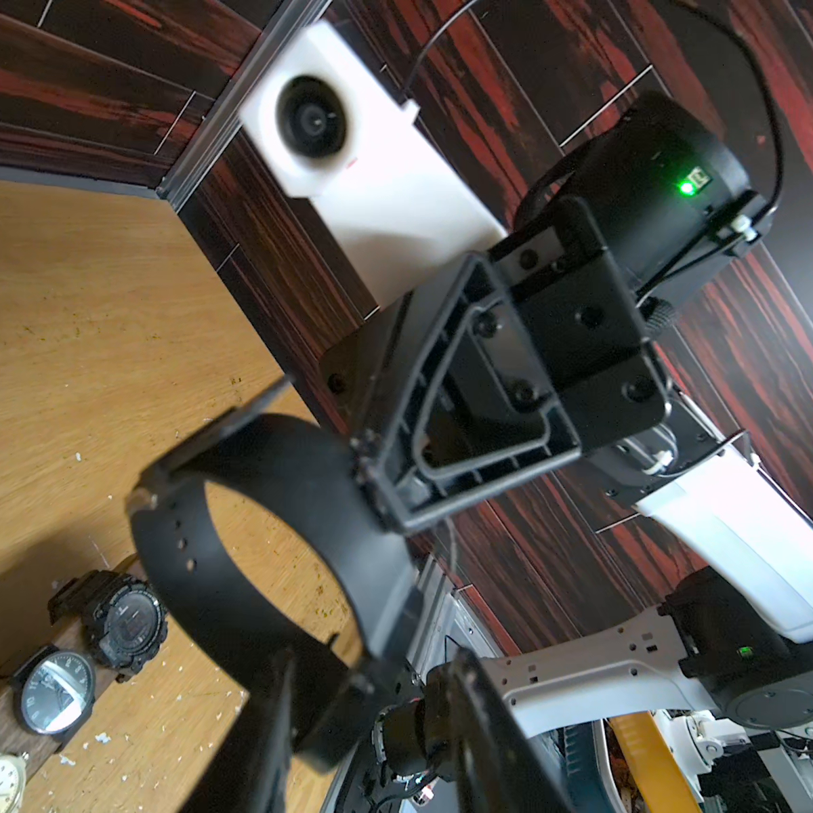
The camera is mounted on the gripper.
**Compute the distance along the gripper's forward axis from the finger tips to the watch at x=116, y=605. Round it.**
0.15 m from the fingertips.

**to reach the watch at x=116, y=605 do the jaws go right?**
no

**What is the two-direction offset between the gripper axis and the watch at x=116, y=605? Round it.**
Go 0.16 m to the left and 0.15 m down.

